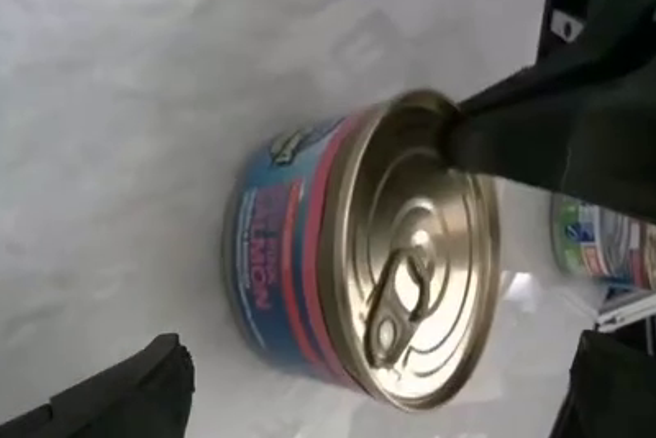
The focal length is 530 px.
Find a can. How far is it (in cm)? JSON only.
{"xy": [363, 233], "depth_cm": 12.0}
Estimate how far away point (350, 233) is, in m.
0.12
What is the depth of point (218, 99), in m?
0.14
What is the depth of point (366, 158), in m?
0.12
